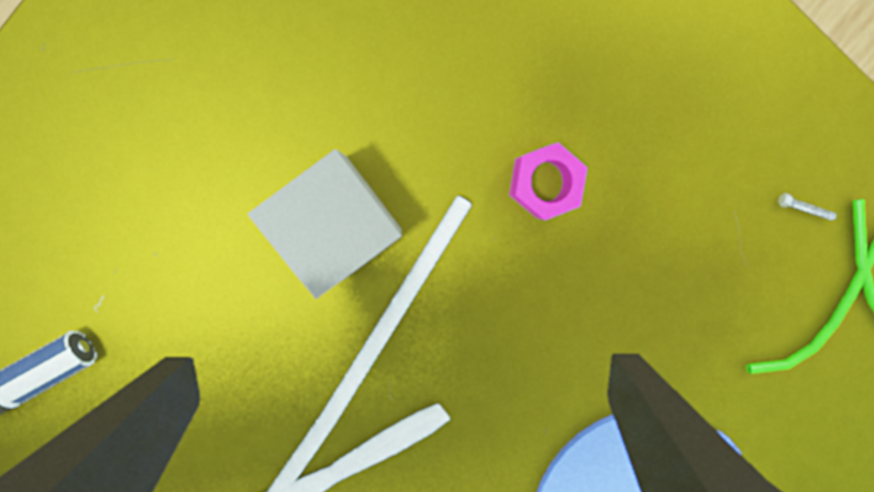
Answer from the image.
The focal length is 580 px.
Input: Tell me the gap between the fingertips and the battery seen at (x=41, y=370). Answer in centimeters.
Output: 15.8cm
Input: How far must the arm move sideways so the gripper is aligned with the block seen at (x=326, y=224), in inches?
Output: Left 1.2in
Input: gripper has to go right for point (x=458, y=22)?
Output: Yes
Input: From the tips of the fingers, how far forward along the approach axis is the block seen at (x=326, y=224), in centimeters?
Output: 6.9cm
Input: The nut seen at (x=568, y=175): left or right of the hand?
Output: Right
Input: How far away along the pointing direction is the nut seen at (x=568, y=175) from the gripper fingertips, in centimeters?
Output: 10.6cm
